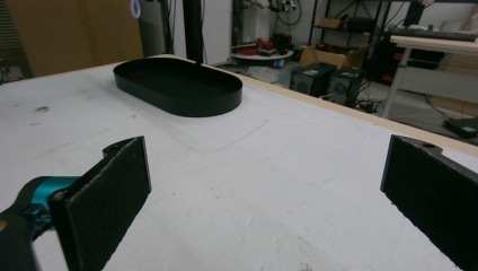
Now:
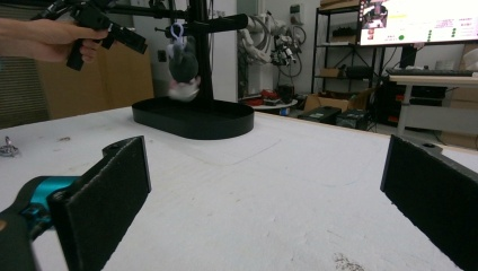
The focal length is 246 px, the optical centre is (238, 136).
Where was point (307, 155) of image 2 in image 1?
[291, 142]
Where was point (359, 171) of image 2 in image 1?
[338, 165]
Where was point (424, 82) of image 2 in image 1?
[424, 46]
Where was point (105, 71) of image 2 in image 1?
[85, 11]
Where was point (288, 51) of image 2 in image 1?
out of view
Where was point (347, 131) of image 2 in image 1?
[336, 112]
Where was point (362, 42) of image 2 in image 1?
out of view
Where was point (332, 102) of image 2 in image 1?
[328, 57]
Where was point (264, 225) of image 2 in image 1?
[240, 228]
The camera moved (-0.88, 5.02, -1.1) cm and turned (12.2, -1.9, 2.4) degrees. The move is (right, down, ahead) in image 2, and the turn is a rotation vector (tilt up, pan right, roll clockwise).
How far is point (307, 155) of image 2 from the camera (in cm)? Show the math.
In image 1: (291, 142)
Lens distortion: small
With the camera's turn undone = (291, 142) rotated by (-12.2, 1.9, -2.4) degrees = (303, 193)
Shift in y = 193 − 155 = 38 px
Pixels from centre = 193 − 136 = 57 px
Depth = (focal length × move down − pixels from centre × move ahead) / shift = (246 × 5.02 − 57 × (-1.1)) / 38 = (1234.92 − (-62.7)) / 38 = 1297.62 / 38 = 34.1 cm
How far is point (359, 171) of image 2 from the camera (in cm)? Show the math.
In image 1: (338, 165)
Lens distortion: small
With the camera's turn undone = (338, 165) rotated by (-12.2, 1.9, -2.4) degrees = (355, 216)
Shift in y = 216 − 171 = 45 px
Pixels from centre = 216 − 136 = 80 px
Depth = (focal length × move down − pixels from centre × move ahead) / shift = (246 × 5.02 − 80 × (-1.1)) / 45 = (1234.92 − (-88)) / 45 = 1322.92 / 45 = 29.4 cm
